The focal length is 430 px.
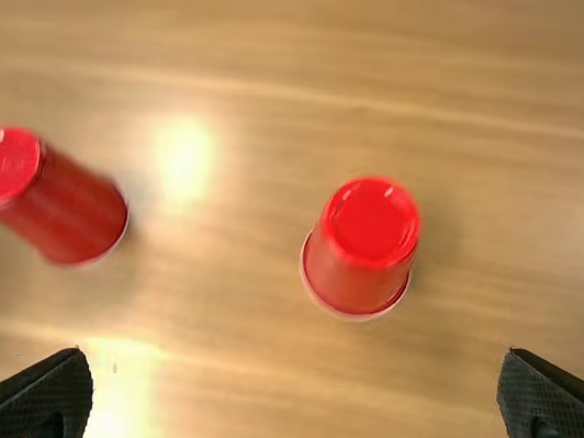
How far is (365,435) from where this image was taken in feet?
1.093

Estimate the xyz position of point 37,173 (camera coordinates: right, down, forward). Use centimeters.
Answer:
(-17.9, -3.2, 29.8)

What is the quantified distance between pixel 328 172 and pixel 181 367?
8.58 inches

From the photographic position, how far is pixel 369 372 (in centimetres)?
34.9

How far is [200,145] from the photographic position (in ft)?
1.396

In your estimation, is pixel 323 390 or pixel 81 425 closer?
pixel 81 425

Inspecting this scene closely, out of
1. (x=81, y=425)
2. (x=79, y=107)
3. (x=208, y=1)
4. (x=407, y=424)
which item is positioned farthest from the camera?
(x=208, y=1)

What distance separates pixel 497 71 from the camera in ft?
1.438

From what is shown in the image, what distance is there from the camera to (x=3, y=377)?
36.0cm

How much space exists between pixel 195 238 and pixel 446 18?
0.359 m

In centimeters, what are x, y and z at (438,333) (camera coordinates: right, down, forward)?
(12.3, 9.6, 35.6)

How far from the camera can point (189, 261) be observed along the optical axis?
1.269 feet

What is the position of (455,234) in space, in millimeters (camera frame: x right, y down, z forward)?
(147, 14, 384)

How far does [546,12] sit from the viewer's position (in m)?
0.460

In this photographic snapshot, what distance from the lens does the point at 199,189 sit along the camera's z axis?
41.0cm

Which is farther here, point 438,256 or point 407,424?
point 438,256

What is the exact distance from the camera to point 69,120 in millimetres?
443

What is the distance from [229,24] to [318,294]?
317 mm

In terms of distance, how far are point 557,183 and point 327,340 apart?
10.21 inches

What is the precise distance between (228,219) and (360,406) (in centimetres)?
19.7

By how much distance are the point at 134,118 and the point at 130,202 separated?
0.095 m

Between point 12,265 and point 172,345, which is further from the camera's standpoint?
point 12,265

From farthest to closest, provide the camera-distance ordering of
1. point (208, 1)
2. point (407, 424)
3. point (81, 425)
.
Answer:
1. point (208, 1)
2. point (407, 424)
3. point (81, 425)
